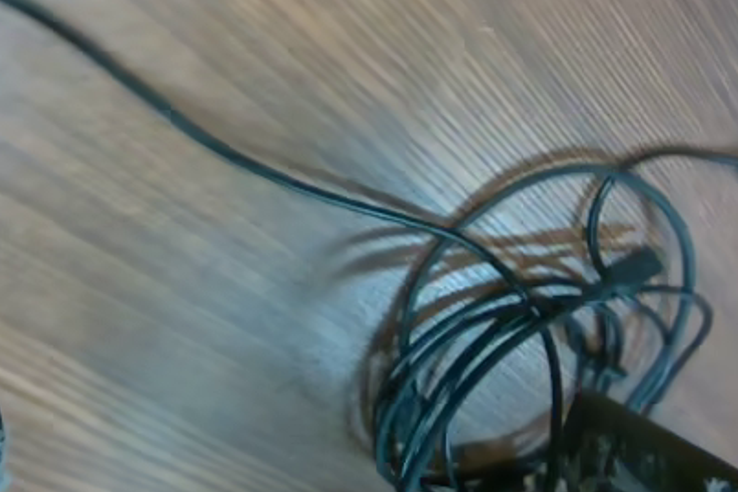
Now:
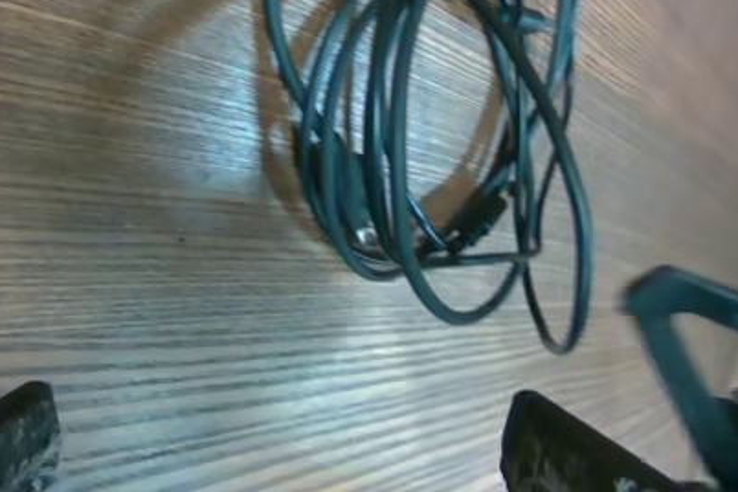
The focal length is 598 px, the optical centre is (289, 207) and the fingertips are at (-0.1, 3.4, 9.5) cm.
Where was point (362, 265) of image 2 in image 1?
[389, 468]
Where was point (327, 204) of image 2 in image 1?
[386, 416]
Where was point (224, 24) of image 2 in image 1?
[379, 283]
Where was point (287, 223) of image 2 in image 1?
[355, 412]
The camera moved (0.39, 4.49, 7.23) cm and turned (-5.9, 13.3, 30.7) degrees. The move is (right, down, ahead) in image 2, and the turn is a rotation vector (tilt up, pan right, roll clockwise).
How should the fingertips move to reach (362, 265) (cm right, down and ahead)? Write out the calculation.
Same point in image 1: (389, 468)
Lens distortion: small
With the camera's turn undone = (389, 468) rotated by (5.9, -13.3, -30.7) degrees = (350, 347)
Disparity in y = 347 − 265 = 82 px
Pixels from centre = 347 − 207 = 140 px
Depth = (focal length × move down − pixels from centre × move ahead) / disparity = (598 × 4.49 − 140 × 7.23) / 82 = (2685.02 − 1012.2) / 82 = 1672.82 / 82 = 20.4 cm
Right of the camera = (x − centre x) × depth / focal length = (362 − 289) × 20.4 / 598 = 2.5 cm
Down from the camera = (y − centre y) × depth / focal length = (265 − 207) × 20.4 / 598 = 2.0 cm
From the fingertips = (right, down, depth) − fingertips = (2.5, 2.0, 20.4) − (-0.1, 3.4, 9.5) = (2.6, -1.4, 10.9) cm
Would closing now pinch that exact spot? no
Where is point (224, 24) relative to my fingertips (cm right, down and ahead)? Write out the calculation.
Same point in image 1: (379, 283)
Lens distortion: small
With the camera's turn undone = (379, 283) rotated by (5.9, -13.3, -30.7) degrees = (255, 204)
Disparity in y = 204 − 24 = 180 px
Pixels from centre = 204 − 207 = -3 px
Depth = (focal length × move down − pixels from centre × move ahead) / disparity = (598 × 4.49 − (-3) × 7.23) / 180 = (2685.02 − (-21.69)) / 180 = 2706.71 / 180 = 15.0 cm
Right of the camera = (x − centre x) × depth / focal length = (224 − 289) × 15.0 / 598 = -1.6 cm
Down from the camera = (y − centre y) × depth / focal length = (24 − 207) × 15.0 / 598 = -4.6 cm
From the fingertips = (right, down, depth) − fingertips = (-1.6, -4.6, 15.0) − (-0.1, 3.4, 9.5) = (-1.5, -8.0, 5.5) cm
Would closing now pinch that exact spot? no
